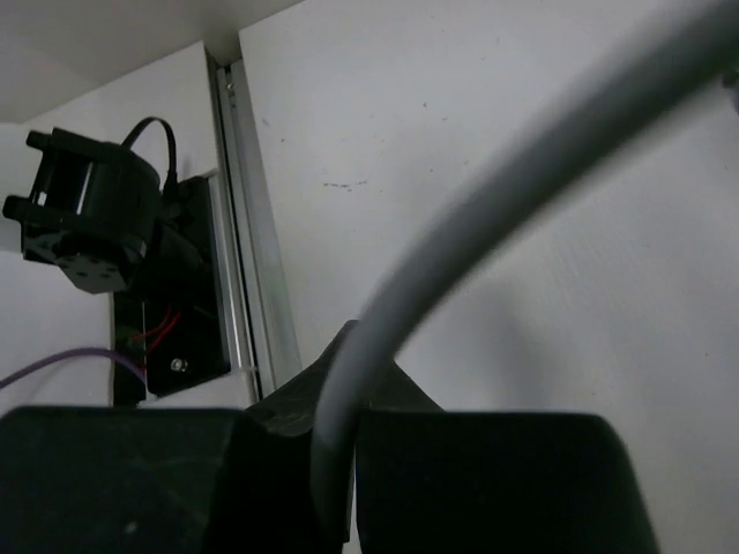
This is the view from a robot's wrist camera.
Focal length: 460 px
Prompt: What's the length of the vector from point (274, 229) to point (23, 335)?
a. 43.7 cm b. 26.3 cm
Response: b.

Prompt: Q: distance between point (240, 67) and point (624, 185)?
a. 78.2 cm b. 22.4 cm c. 41.8 cm d. 12.0 cm
Response: c.

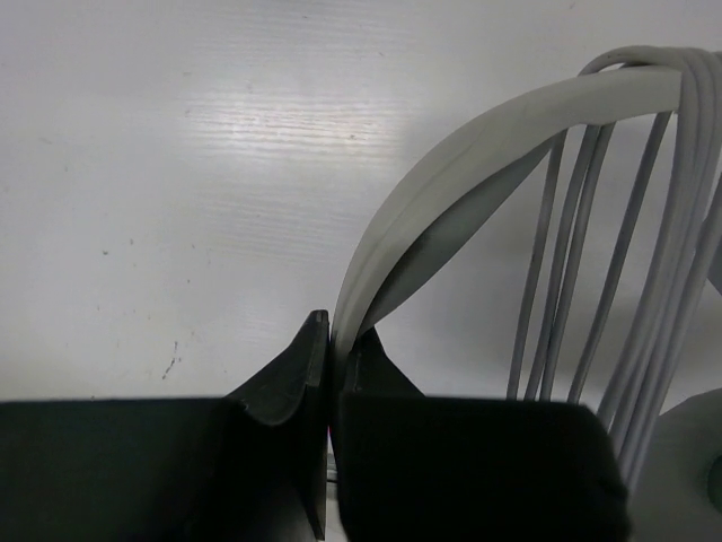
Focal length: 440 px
Prompt: What's the length of the vector from point (207, 114) to point (640, 344)?
a. 3.5 cm b. 7.1 cm c. 14.6 cm d. 29.9 cm
Response: d.

Prompt: Q: distance between point (695, 130) and point (254, 149)?
a. 27.0 cm b. 45.8 cm
Response: a.

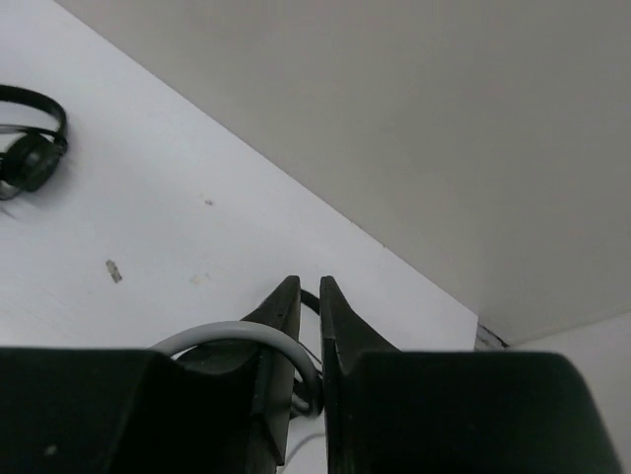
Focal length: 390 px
Prompt: What's the length of the vector from point (480, 152) to point (469, 341)?
a. 36.5 cm b. 18.2 cm
Response: a.

Prompt: Q: distance between point (412, 235) and point (221, 189)?
a. 32.5 cm b. 14.8 cm c. 6.8 cm
Response: a.

